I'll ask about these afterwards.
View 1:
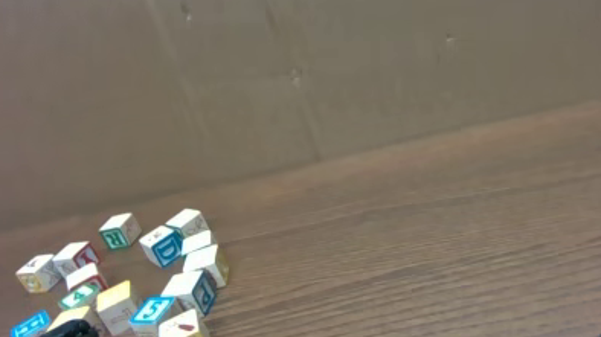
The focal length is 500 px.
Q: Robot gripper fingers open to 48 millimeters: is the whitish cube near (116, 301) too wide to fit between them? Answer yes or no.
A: No.
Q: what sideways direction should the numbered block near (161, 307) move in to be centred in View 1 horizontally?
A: right
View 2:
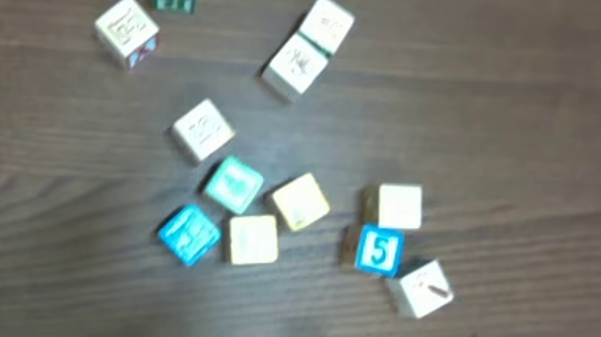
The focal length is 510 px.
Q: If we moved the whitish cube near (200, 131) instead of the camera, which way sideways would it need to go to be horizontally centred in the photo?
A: right
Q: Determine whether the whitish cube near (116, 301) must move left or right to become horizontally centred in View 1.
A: right
